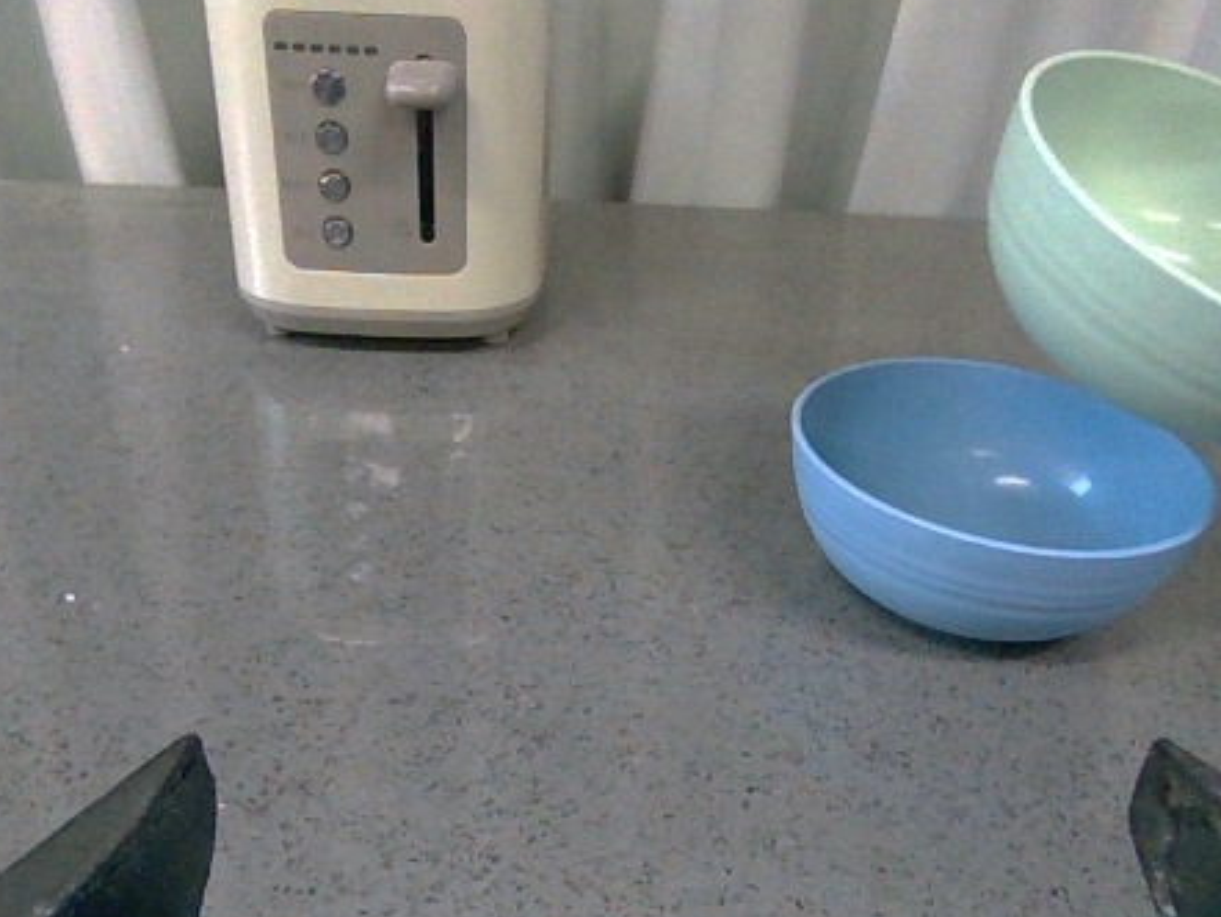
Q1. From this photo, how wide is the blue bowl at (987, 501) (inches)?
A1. Approx. 5 inches

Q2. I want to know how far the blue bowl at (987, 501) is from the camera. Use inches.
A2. Approx. 16 inches

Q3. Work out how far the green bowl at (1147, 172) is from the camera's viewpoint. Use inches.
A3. Approx. 14 inches

